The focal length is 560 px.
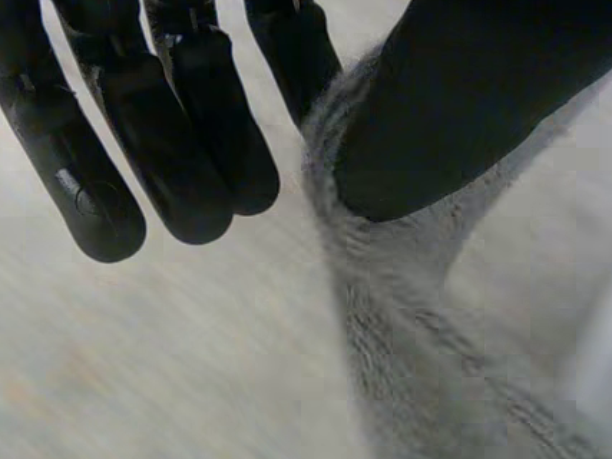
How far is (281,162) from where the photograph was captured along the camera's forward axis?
2.060ft

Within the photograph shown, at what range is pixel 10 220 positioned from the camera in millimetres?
568

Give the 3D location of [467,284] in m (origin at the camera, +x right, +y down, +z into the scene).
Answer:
(0.172, 0.060, 0.620)

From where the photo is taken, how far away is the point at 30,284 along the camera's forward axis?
0.55 meters

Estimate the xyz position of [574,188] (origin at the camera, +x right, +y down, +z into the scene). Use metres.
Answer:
(0.304, -0.046, 0.670)

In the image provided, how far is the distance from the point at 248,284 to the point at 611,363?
354 mm

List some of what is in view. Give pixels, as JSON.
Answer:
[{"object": "grey towel", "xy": [427, 398]}]

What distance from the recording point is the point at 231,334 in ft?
1.86

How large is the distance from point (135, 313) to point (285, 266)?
0.16m

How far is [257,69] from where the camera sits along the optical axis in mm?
658

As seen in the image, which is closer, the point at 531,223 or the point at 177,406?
the point at 177,406

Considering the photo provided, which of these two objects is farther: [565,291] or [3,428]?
[565,291]

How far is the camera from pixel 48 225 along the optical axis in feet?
1.88

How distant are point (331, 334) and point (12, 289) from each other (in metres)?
0.33

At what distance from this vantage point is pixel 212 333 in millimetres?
566

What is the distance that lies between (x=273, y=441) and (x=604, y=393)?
30.7 centimetres

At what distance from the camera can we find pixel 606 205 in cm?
67.0
